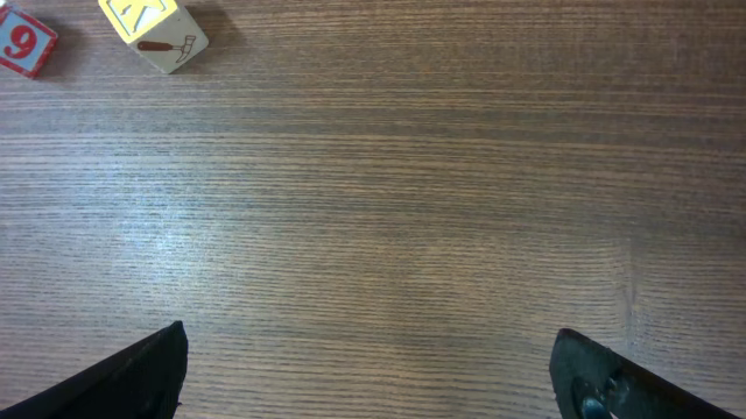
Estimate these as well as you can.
Moving straight along its axis, the tool tip reaches the level of the red-edged cube seen at (x=27, y=36) after 14.1cm.
Along where the gripper points, the separation between its tips and the airplane-marked cube seen at (x=154, y=23) is 11.9cm.
To line the gripper up with the red-edged cube seen at (x=27, y=36), it needs to move 17.8cm to the left.
Depth aside, aligning with the airplane-marked cube seen at (x=154, y=23) needs a move of 10.0cm to the left and 7.7cm up.
